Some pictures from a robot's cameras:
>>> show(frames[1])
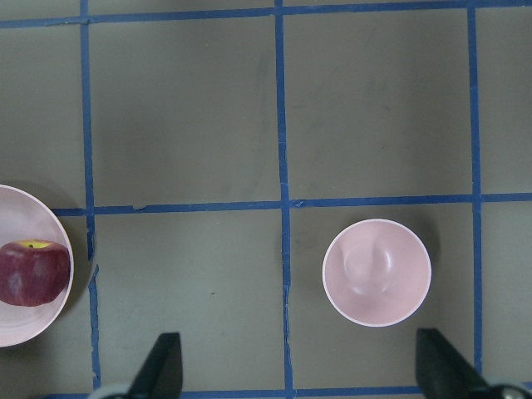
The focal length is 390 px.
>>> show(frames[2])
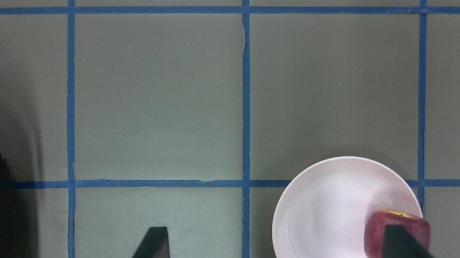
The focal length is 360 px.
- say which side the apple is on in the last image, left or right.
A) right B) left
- A
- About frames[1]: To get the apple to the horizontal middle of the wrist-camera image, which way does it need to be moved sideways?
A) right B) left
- A
